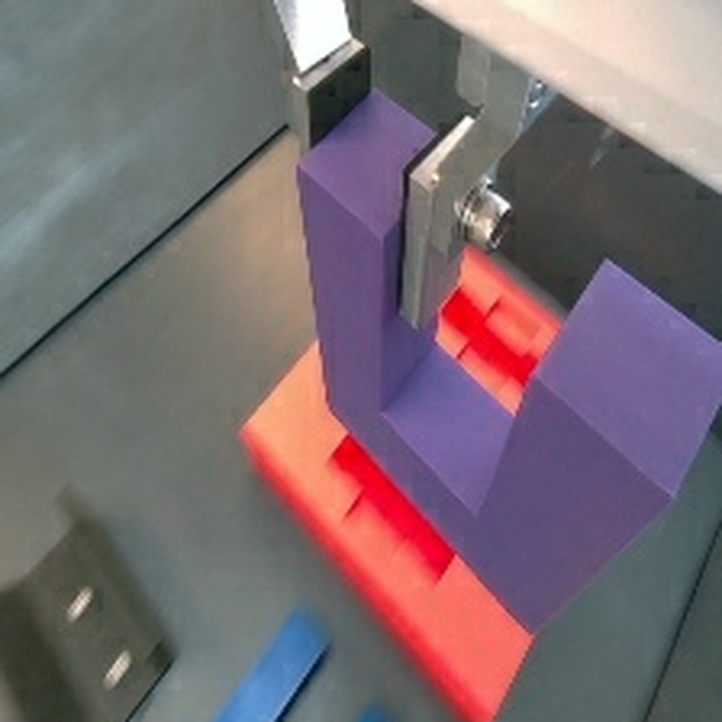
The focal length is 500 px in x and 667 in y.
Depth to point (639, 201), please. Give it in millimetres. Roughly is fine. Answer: around 416 mm
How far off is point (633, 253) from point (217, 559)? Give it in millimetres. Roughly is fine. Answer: around 399 mm
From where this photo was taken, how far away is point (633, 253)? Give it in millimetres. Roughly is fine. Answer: around 435 mm
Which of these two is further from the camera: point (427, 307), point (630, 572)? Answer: point (630, 572)
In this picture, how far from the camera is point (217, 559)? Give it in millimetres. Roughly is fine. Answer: around 400 mm
